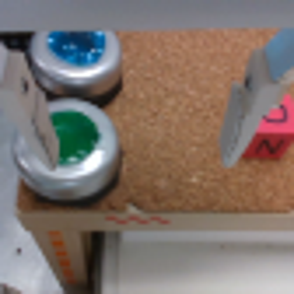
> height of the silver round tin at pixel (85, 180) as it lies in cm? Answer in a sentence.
Its top is 4 centimetres up.
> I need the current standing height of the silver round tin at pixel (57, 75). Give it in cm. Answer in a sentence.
I'd say 4 centimetres.
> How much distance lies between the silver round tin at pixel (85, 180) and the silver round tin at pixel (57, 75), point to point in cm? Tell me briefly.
Looks like 8 centimetres.
